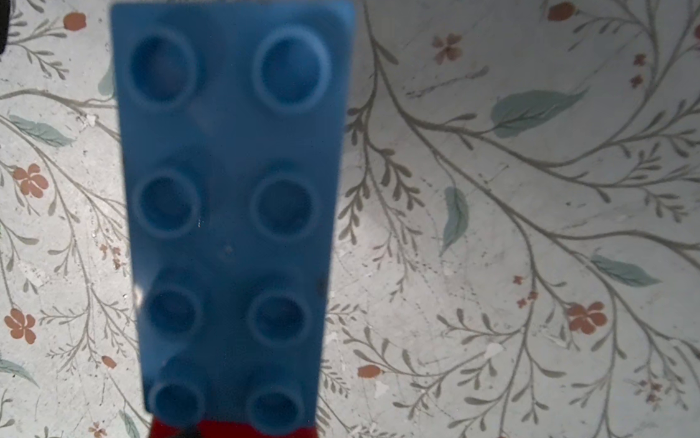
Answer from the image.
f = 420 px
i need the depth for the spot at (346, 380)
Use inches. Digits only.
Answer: 8.2
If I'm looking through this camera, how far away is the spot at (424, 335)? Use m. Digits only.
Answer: 0.207
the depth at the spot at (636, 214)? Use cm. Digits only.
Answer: 20.3
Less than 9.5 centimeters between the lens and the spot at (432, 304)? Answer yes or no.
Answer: No.
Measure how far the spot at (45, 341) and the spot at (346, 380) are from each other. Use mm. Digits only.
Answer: 155
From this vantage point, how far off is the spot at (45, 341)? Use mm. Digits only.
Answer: 180
